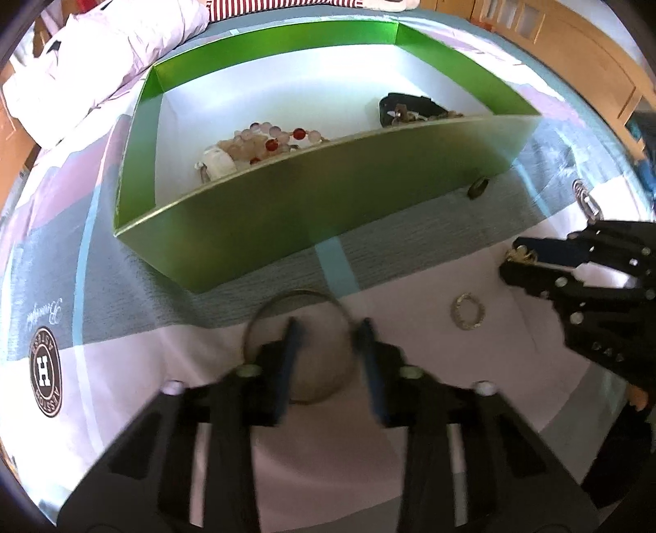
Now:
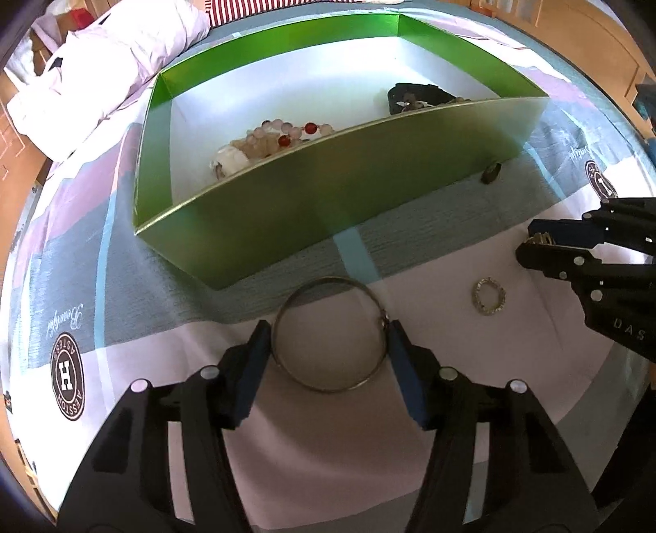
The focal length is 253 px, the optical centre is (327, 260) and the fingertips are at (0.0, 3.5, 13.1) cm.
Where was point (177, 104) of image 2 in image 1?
[167, 98]
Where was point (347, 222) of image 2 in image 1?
[330, 232]
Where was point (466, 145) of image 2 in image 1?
[455, 159]
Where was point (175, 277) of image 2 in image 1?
[155, 278]
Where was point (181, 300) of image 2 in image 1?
[161, 302]
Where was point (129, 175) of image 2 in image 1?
[114, 170]
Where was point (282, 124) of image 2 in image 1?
[271, 127]
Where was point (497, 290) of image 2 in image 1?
[477, 306]
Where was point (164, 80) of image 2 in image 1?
[156, 73]
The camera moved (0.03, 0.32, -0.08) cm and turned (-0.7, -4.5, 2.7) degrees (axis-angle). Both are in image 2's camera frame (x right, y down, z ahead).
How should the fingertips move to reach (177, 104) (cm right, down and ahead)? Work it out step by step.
Match in image 1: (167, 98)
Lens distortion: too large to triangulate
Depth ≈ 17.8 cm
Right of the camera ≈ -14.7 cm
Down from the camera ≈ -15.3 cm
From the fingertips = (right, down, depth) - fingertips = (-14.7, -15.3, 17.8) - (0.0, 3.5, 13.1) = (-14.7, -18.8, 4.7) cm
Between the fingers? no
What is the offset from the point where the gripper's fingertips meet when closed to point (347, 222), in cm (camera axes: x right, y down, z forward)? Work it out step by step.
Match in image 1: (330, 232)
Lens distortion: small
With the camera's turn undone = (330, 232) rotated by (0.7, 4.5, -2.7) degrees = (349, 228)
Shift in y = 228 - 222 = 6 px, too small to triangulate
Depth ≈ 13.8 cm
Right of the camera = (x - centre x) · depth / focal length = (347 - 327) · 13.8 / 253 = 1.1 cm
Down from the camera = (y - centre y) · depth / focal length = (222 - 260) · 13.8 / 253 = -2.1 cm
From the fingertips = (right, down, depth) - fingertips = (1.1, -2.1, 13.8) - (0.0, 3.5, 13.1) = (1.1, -5.6, 0.7) cm
Between the fingers? no
